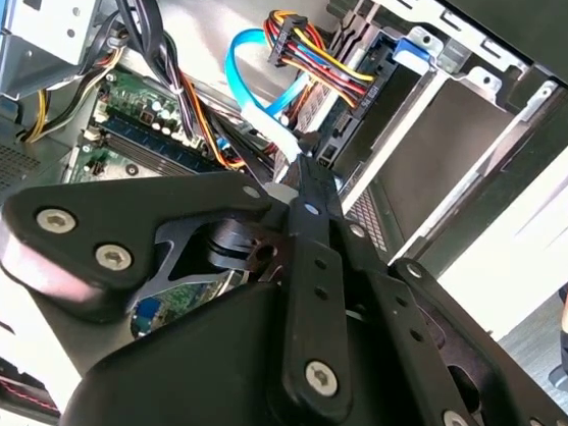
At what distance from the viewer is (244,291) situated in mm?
85

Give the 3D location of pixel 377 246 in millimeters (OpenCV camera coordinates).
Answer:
(64, 22, 274)

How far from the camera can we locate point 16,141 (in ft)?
1.12

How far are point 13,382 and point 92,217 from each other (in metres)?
0.32

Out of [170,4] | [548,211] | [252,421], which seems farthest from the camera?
[548,211]

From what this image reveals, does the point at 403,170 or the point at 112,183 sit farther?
the point at 403,170

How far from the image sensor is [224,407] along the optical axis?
0.199 feet

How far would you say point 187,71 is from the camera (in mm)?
342

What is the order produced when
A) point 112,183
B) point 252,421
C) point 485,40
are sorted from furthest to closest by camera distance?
1. point 485,40
2. point 112,183
3. point 252,421

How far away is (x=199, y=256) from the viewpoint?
11.3cm

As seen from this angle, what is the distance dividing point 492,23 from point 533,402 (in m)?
0.14

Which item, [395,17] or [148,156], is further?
[148,156]

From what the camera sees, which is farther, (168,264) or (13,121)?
(13,121)

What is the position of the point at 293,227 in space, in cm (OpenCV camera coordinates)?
(0.3, 0.4, 11.3)

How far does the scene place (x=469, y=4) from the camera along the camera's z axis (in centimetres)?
16.0

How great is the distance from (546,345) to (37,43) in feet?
6.64

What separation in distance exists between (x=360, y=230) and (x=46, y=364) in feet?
0.31

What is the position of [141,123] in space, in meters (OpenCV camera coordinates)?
(-0.124, -0.078, 0.348)

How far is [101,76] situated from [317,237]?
0.932 feet

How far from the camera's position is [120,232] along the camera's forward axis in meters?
0.08

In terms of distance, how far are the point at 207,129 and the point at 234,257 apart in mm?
202

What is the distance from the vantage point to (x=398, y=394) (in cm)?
7.5

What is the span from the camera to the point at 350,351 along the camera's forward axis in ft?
0.28
